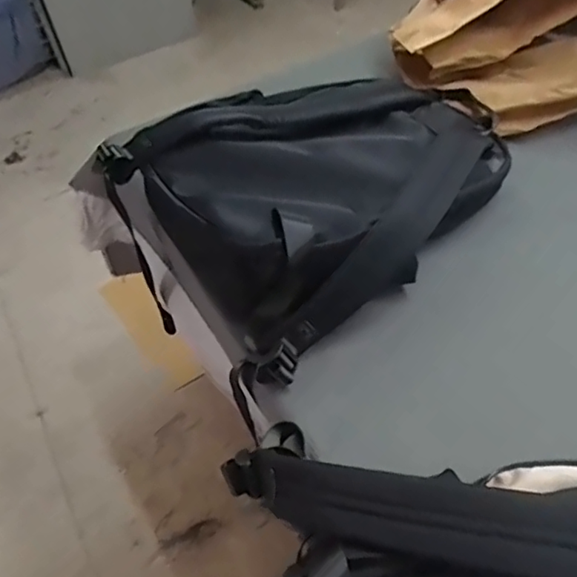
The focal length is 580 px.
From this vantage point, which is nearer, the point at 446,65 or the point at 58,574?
the point at 446,65

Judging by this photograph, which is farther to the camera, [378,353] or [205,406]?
[205,406]

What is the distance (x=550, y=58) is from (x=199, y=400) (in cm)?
105.8

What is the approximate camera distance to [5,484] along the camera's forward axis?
1492 mm

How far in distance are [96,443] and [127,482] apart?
175mm

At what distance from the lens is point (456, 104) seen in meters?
0.734

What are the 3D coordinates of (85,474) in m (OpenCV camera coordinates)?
(-0.507, 0.465, 1.457)

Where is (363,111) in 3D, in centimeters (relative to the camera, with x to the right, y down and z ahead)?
(8.9, -20.9, 68.9)

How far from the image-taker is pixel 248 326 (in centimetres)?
52.0

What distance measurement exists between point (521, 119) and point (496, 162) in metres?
0.124

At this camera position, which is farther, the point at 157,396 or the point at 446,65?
the point at 157,396

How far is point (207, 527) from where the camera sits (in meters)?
1.266

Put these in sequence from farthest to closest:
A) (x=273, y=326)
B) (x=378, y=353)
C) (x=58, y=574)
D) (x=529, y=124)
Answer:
(x=58, y=574) → (x=529, y=124) → (x=378, y=353) → (x=273, y=326)

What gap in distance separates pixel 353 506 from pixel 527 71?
67.1cm

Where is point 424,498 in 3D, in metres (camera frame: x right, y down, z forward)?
(0.083, 0.127, 0.353)

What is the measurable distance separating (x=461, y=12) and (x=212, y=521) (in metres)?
1.080

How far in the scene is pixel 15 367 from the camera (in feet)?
5.612

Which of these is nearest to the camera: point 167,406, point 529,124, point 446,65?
point 529,124

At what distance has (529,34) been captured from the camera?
773mm

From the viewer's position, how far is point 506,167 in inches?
24.50

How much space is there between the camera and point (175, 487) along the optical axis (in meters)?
1.346

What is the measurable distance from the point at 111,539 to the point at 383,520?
1100 millimetres

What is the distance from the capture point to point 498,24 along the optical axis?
2.537ft
